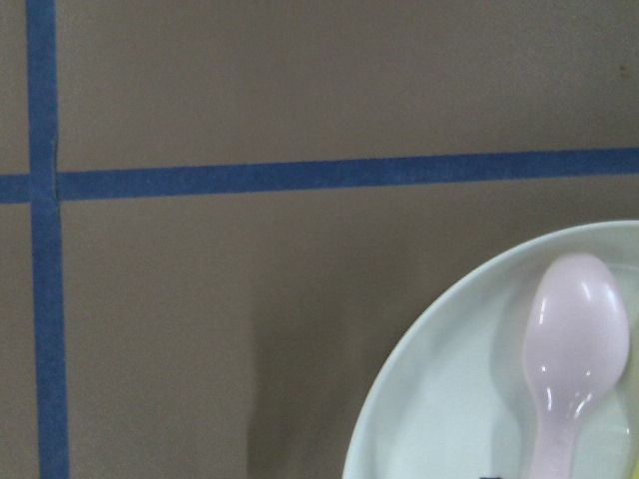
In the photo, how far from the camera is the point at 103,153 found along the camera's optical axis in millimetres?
162

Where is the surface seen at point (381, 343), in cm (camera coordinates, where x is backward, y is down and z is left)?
(-16.4, 3.6, -2.2)

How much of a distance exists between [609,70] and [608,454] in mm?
136

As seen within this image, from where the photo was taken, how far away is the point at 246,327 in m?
0.162

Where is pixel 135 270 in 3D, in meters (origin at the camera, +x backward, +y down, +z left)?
(-0.161, 0.010, 0.064)

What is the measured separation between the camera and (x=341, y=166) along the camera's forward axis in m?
0.165

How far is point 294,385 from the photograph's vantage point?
6.40 inches

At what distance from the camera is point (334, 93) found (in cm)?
16.5

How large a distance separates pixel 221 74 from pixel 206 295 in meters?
0.078

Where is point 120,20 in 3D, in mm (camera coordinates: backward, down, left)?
(-163, -78, 70)

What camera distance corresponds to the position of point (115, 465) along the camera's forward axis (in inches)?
6.28

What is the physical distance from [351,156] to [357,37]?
0.141 ft

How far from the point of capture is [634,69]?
0.556 ft

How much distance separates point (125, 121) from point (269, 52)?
56 mm

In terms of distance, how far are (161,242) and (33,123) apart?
6.1 centimetres

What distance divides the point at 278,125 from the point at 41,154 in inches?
3.27

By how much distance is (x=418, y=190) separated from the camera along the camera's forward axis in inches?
6.53

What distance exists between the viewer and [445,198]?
166 mm
